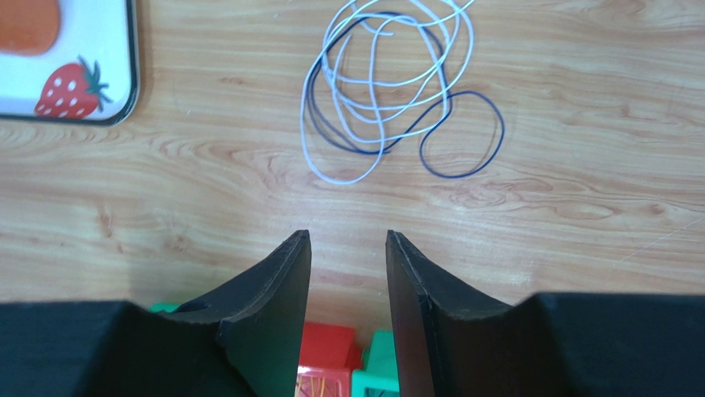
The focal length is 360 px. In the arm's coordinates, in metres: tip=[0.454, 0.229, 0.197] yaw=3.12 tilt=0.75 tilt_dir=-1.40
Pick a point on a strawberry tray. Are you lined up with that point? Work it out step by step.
Strawberry tray: pixel (72, 84)
Going straight down, the gripper lands at: (382, 187)
Offset right in the image ≈ -0.312 m
Offset up in the image ≈ 0.100 m
Image right, in the arm's axes = (cos(yaw), sin(yaw)) = (cos(3.12), sin(3.12)) = (-1.000, 0.022)
Image up, in the arm's axes = (-sin(yaw), cos(yaw)) = (-0.022, -1.000)
Move = offset right × image right + offset up × image up = -0.312 × (-1.000, 0.022) + 0.100 × (-0.022, -1.000) = (0.310, -0.107) m
New position = tip + move = (0.454, 0.229) + (0.310, -0.107) = (0.764, 0.122) m
Length of the move = √(0.310² + (-0.107)²) = 0.328 m
Lined up (within 0.02 m)? 0.328 ≥ 0.02, so no
